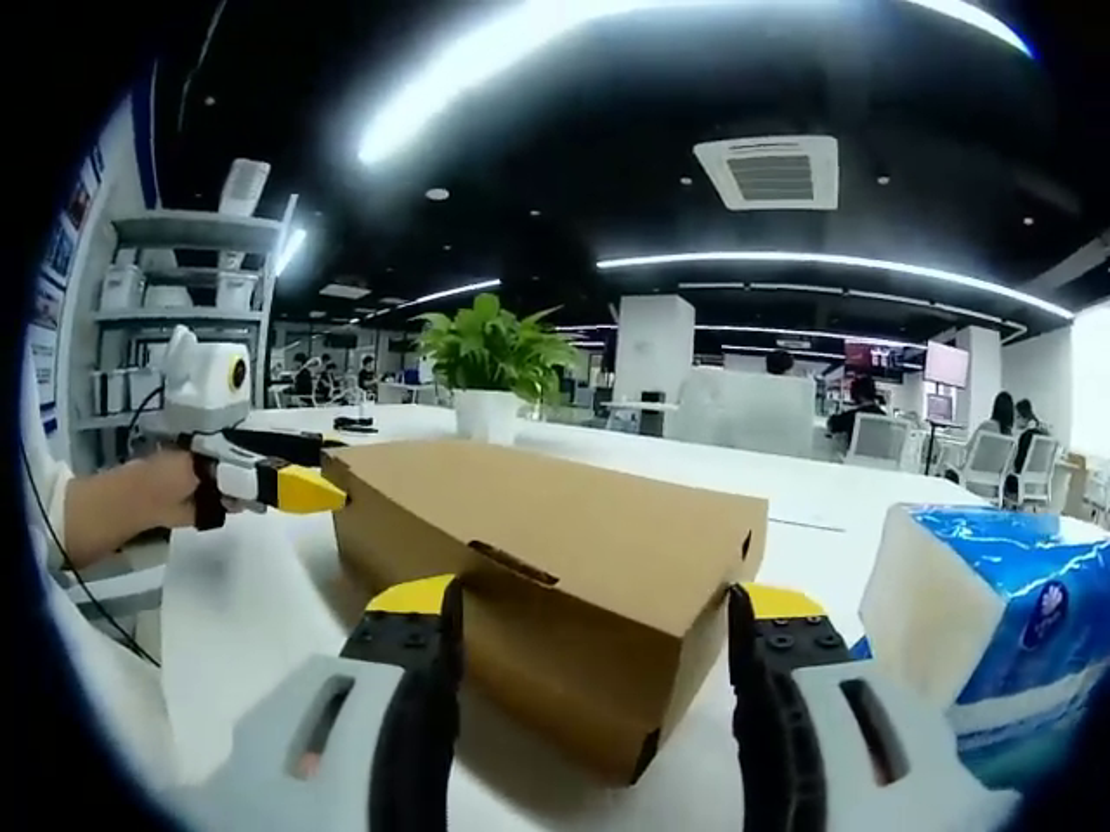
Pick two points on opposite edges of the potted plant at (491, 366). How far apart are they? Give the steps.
True size ≈ 26.9 cm
Edge pixels: (448, 387), (558, 335)
Apparent size = sqrt((558 - 448)^2 + (387 - 335)^2) = 122 px
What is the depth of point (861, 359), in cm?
255.2
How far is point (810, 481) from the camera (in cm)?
63.1
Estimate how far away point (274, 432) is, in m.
0.220
